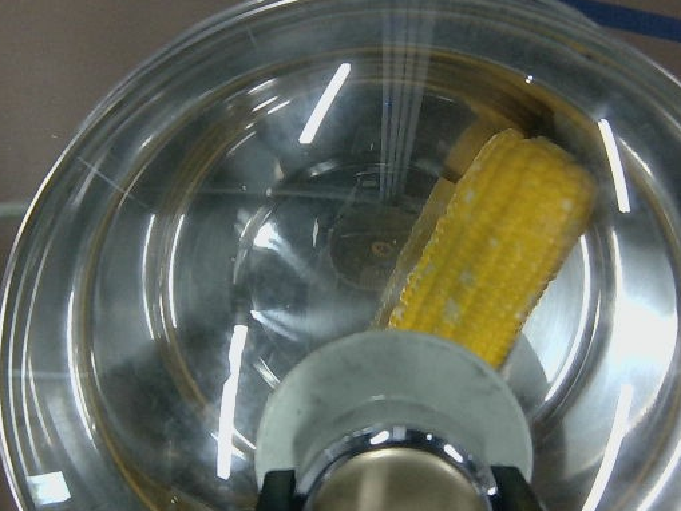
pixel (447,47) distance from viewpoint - 188 millimetres
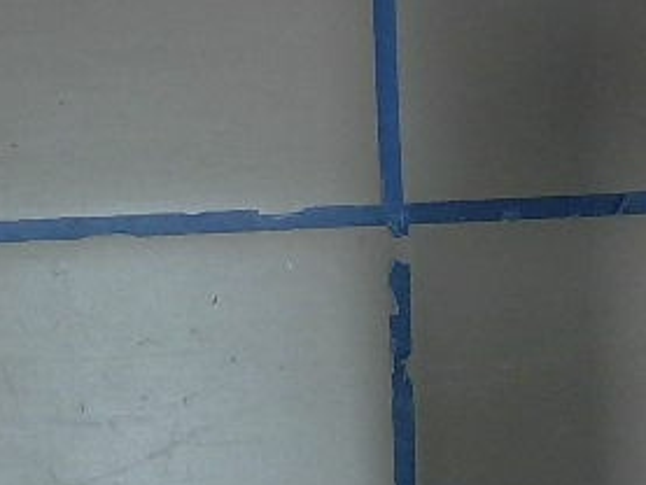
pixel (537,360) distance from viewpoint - 505 millimetres
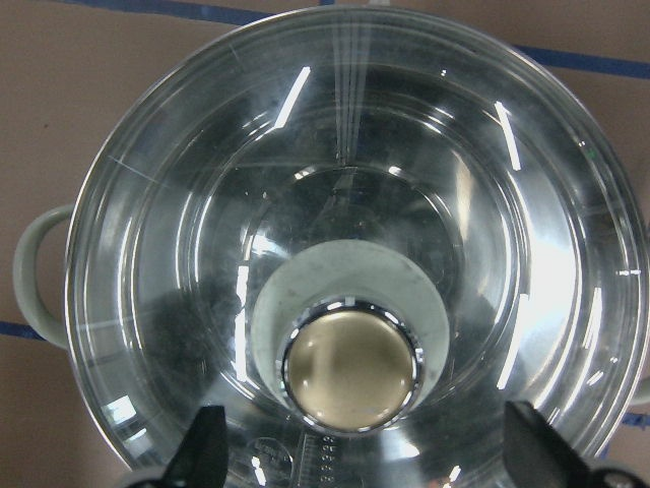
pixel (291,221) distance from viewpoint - 288 millimetres
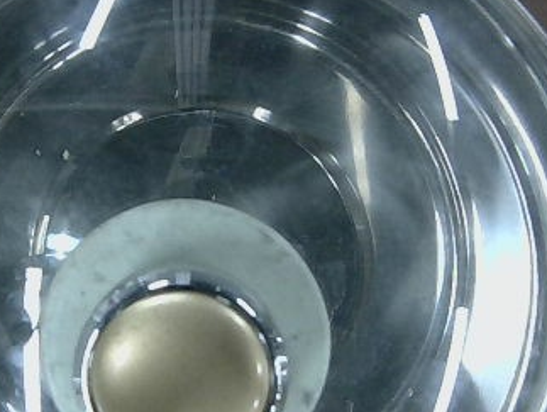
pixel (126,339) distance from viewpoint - 158 millimetres
